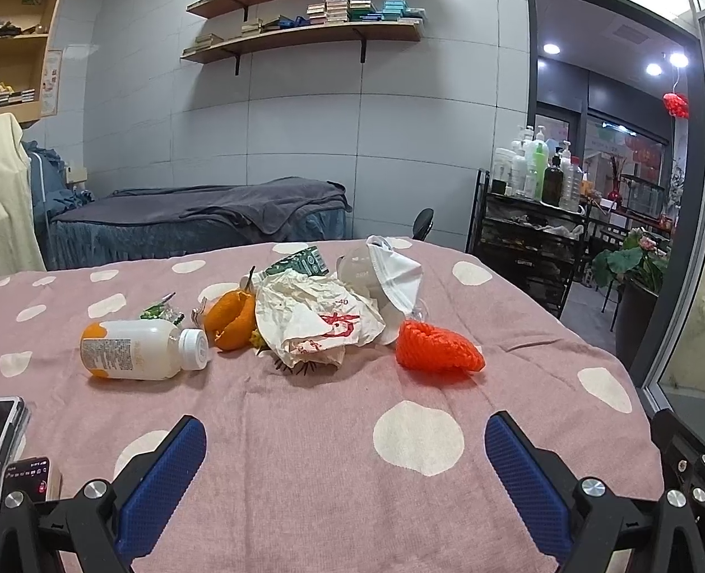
- Hey, which is nearer the camera, the spot at (x=428, y=212) or the spot at (x=401, y=122)?
Options: the spot at (x=401, y=122) | the spot at (x=428, y=212)
- the spot at (x=428, y=212)
- Hey, which is nearer the camera, the spot at (x=579, y=526) or the spot at (x=236, y=479)?
Options: the spot at (x=236, y=479) | the spot at (x=579, y=526)
- the spot at (x=579, y=526)
- Hey, which is nearer the camera, the spot at (x=472, y=178) or the spot at (x=245, y=237)?
Options: the spot at (x=245, y=237) | the spot at (x=472, y=178)
- the spot at (x=245, y=237)
- The spot at (x=597, y=143) is how far from the camera?
Options: 698.0 cm | 325.6 cm | 1496.6 cm | 151.9 cm
- 325.6 cm
- distance the spot at (x=401, y=122) and the spot at (x=579, y=526)
Options: 226.6 cm | 68.6 cm | 152.2 cm | 102.2 cm
- 152.2 cm
